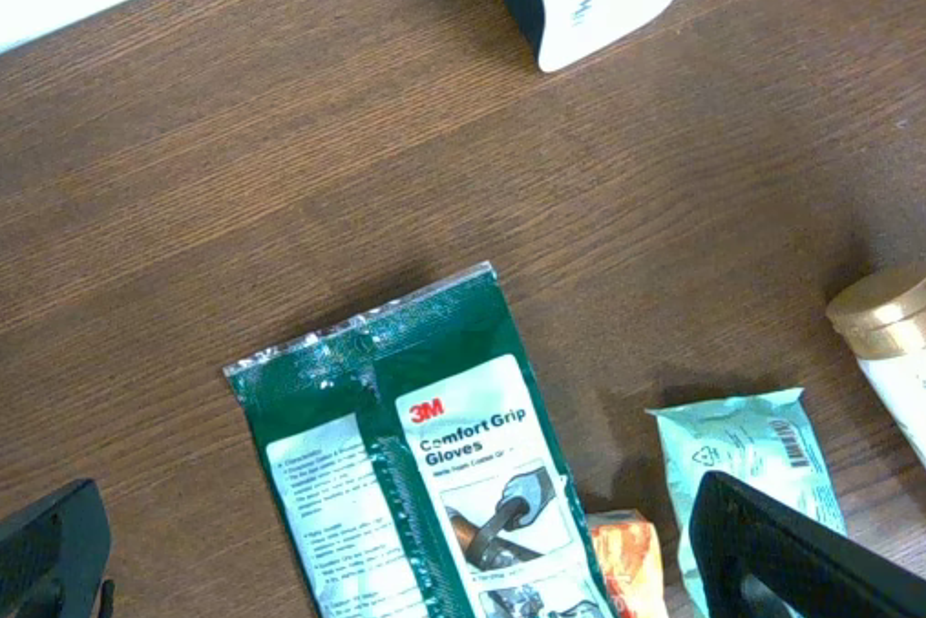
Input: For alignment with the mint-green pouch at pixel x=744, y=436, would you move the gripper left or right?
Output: Right.
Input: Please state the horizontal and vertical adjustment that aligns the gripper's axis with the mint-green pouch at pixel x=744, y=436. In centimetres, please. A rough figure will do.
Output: You'd move 16 centimeters to the right and 11 centimeters down.
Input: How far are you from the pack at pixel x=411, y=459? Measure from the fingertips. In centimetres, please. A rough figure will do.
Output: Around 18 centimeters to the pack at pixel x=411, y=459.
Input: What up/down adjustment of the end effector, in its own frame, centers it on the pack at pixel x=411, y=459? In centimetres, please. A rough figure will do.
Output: The up/down offset of the pack at pixel x=411, y=459 from the tool axis, in the gripper's frame, is 11 centimeters down.
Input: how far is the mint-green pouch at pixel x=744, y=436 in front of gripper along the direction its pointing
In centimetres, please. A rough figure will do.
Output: It's 15 centimeters.
